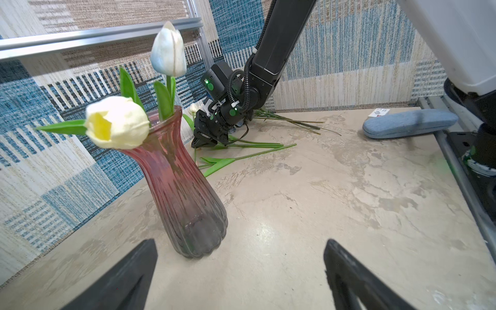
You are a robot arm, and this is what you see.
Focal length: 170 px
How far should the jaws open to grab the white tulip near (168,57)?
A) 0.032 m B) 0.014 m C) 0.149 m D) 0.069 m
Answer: A) 0.032 m
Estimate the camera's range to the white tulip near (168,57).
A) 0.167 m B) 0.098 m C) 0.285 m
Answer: A) 0.167 m
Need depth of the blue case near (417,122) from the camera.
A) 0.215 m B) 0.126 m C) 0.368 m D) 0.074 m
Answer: C) 0.368 m
